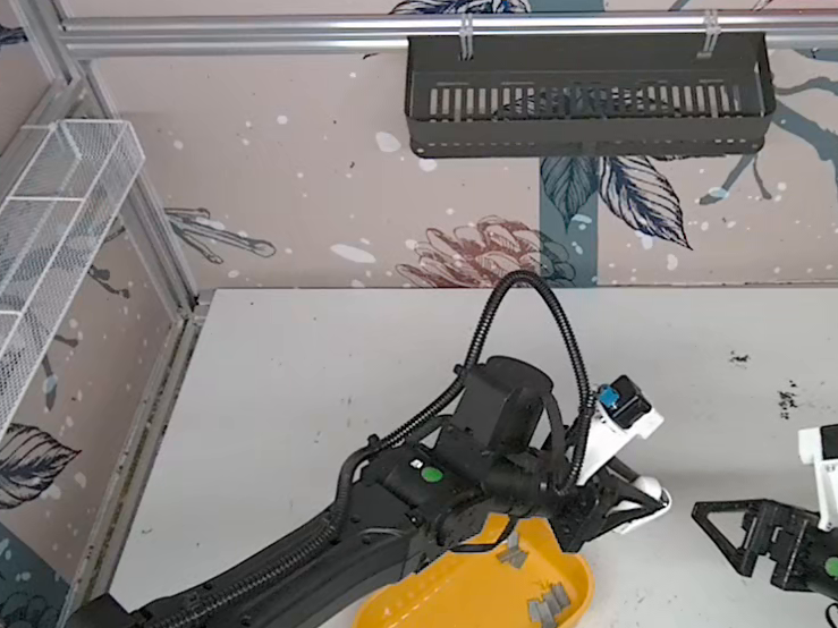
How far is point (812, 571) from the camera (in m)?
0.676
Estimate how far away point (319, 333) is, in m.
1.207
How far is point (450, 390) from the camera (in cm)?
63.8
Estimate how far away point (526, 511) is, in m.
0.682
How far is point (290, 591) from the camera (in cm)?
49.3
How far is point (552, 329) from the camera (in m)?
0.675
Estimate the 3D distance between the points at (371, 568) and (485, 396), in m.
0.152
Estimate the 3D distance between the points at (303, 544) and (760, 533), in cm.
36.1
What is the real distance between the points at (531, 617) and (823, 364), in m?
0.542
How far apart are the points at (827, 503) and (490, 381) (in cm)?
30.4
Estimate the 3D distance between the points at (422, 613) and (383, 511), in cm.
39.8
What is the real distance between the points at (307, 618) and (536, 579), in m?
0.462
